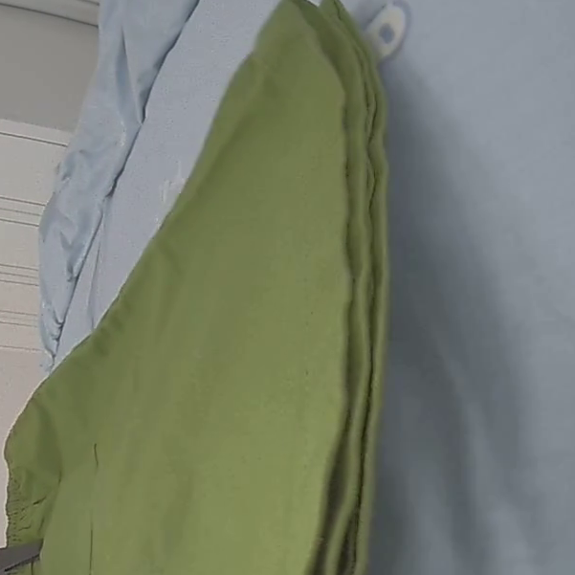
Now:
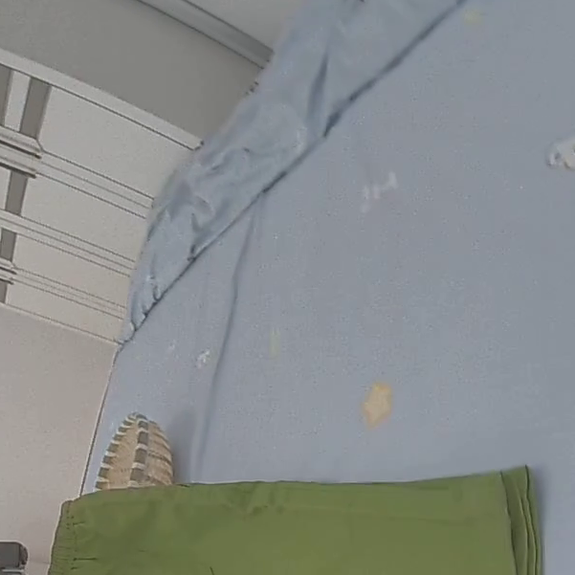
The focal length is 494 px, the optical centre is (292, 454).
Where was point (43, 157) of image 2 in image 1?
out of view
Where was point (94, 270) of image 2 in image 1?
[19, 289]
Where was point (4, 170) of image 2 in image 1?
out of view
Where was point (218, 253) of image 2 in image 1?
[87, 272]
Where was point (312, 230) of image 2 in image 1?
[130, 248]
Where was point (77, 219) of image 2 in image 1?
out of view
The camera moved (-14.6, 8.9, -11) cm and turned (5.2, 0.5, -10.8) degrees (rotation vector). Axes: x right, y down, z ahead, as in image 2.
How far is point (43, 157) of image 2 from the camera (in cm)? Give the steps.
In image 1: out of view, so can't triangulate
Depth ≈ 136.9 cm
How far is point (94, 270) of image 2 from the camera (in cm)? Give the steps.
In image 1: (19, 289)
Lens distortion: too large to triangulate
Depth ≈ 198.2 cm
